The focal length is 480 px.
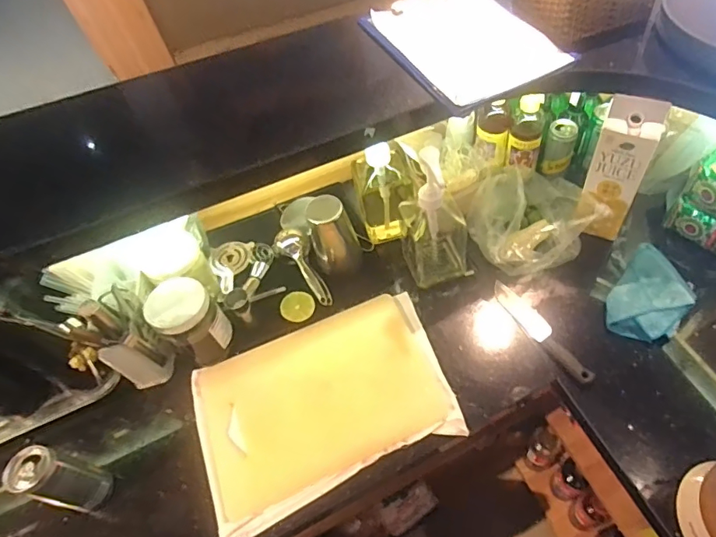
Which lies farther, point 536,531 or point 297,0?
point 297,0

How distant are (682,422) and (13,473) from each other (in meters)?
0.892

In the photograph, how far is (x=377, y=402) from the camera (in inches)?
30.80

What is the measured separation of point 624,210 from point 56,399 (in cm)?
98.6

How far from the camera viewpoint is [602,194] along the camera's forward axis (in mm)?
776

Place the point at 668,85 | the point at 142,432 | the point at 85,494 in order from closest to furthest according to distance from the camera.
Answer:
the point at 668,85 < the point at 85,494 < the point at 142,432

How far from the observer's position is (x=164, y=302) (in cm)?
76.7

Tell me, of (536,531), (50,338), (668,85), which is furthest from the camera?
(536,531)

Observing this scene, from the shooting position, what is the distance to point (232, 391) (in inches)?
32.10

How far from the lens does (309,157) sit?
0.675m

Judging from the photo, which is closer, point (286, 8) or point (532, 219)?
point (532, 219)

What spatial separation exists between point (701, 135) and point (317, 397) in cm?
77.0

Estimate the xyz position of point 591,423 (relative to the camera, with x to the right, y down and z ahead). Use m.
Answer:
(0.356, 0.236, 0.695)

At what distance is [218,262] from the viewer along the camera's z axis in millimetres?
951

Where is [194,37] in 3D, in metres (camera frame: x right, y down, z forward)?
(-0.637, -0.925, 1.997)

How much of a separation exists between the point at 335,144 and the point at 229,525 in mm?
547

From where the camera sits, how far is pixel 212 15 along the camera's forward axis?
195.3 cm

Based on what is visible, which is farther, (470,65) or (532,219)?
(532,219)

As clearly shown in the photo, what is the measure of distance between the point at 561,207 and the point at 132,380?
0.796 meters

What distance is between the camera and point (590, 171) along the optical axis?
766mm

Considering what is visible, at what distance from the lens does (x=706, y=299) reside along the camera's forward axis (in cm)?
88.1

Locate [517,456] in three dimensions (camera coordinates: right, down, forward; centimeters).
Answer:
(44.1, 51.6, 128.7)

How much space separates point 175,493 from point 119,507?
8.2cm
